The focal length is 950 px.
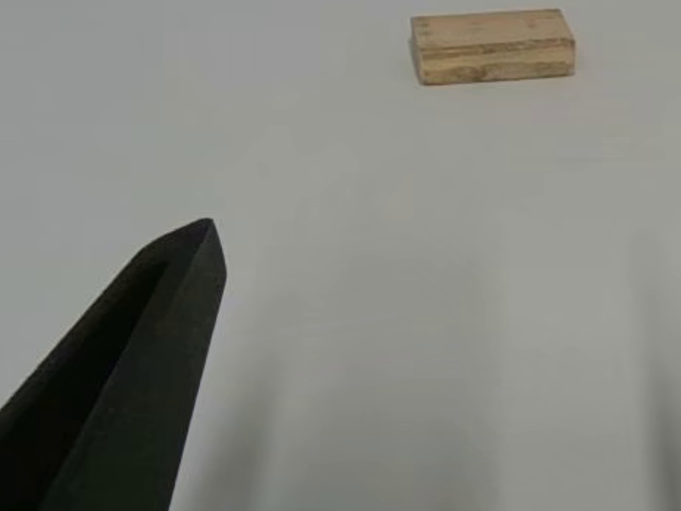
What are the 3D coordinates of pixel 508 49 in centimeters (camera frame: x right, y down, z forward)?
(6.5, -7.9, 36.0)

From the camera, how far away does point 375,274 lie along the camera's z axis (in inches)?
11.13

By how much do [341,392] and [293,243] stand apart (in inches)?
2.55

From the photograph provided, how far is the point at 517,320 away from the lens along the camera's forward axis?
26.2cm

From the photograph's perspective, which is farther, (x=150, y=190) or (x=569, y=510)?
(x=150, y=190)

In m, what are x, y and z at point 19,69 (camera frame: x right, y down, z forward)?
(-0.121, -0.071, 0.399)

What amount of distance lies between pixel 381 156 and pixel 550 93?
7.5cm

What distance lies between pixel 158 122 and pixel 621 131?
16.7cm

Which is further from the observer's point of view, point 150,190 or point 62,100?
point 62,100

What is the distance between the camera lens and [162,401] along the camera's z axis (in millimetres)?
104

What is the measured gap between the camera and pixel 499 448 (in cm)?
22.8

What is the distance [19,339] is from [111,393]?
0.637 ft

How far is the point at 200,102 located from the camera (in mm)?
370

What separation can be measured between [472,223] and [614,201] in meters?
0.048

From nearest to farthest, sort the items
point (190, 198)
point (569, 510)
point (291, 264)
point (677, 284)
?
point (569, 510), point (677, 284), point (291, 264), point (190, 198)

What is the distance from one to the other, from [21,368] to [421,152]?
144mm

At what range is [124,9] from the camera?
43.7cm

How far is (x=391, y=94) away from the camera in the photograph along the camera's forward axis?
1.196 feet

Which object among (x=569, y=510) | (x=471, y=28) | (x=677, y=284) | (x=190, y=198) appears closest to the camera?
(x=569, y=510)

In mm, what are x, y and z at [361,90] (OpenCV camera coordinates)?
(9, -62, 368)

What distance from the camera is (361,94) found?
366mm

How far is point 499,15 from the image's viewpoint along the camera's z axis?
375mm
